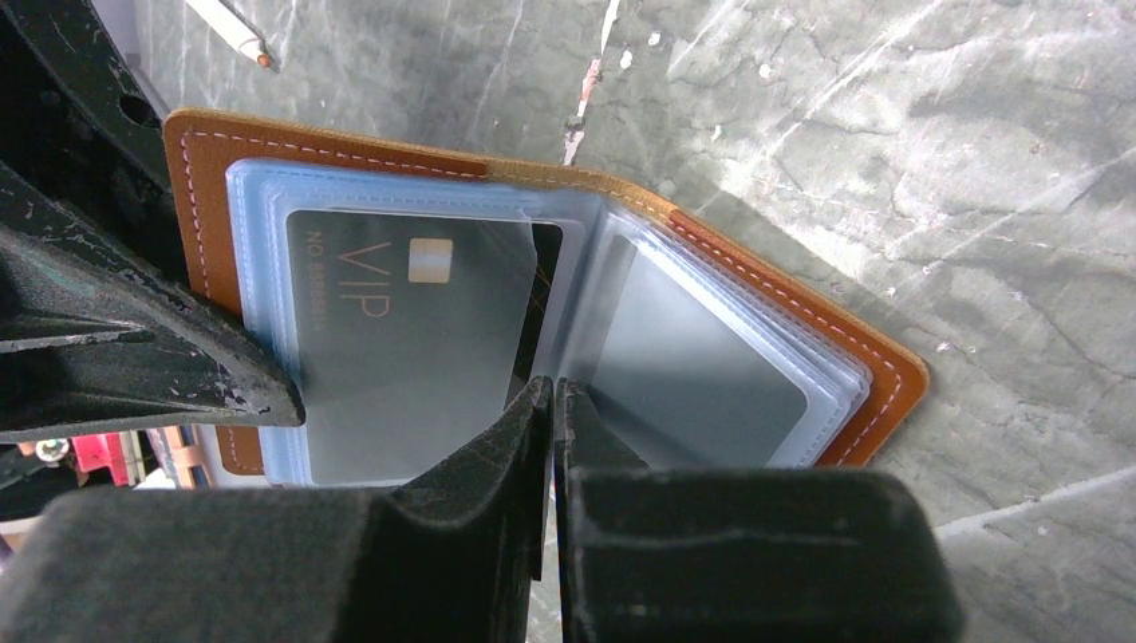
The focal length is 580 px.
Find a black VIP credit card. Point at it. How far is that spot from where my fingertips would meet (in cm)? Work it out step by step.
Where the fingertips would meet: pixel (556, 391), depth ≈ 14.9 cm
Black VIP credit card: pixel (419, 288), depth ≈ 12.7 cm
Ahead = object depth - fingertip depth = 12.7 - 14.9 = -2.2 cm
Right of the fingertips ≈ -2.9 cm
Down from the fingertips ≈ -2.5 cm
Distance = sqrt(ahead^2 + right^2 + down^2) = sqrt((-2.2)^2 + (-2.9)^2 + (-2.5)^2) = 4.4 cm
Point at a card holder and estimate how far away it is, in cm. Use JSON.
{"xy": [215, 139], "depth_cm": 10.3}
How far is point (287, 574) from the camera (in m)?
0.03
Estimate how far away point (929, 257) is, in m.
0.10
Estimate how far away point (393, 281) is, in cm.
12.4
